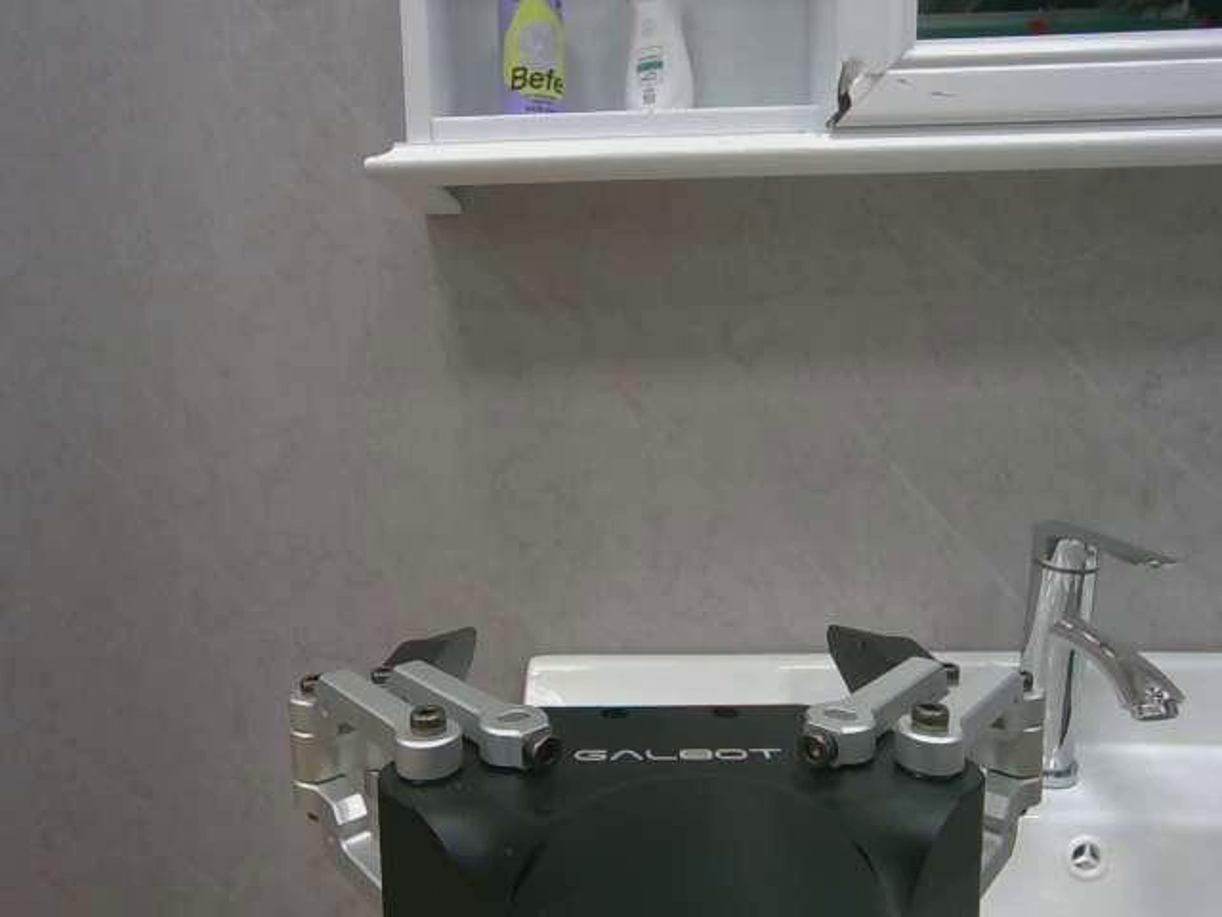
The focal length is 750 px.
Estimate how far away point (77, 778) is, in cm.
67.1
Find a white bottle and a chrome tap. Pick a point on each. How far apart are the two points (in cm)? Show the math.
White bottle: at (659, 65), depth ≈ 50.0 cm
Chrome tap: at (1062, 635), depth ≈ 51.1 cm
Difference in the image plane ≈ 47.4 cm
Depth difference = 51.1 - 50.0 = 1.1 cm
Distance = √(difference in the image plane² + depth difference²) = √(47.4² + 1.1²) = 47.4 cm
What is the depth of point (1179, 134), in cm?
45.1
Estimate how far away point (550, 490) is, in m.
0.614
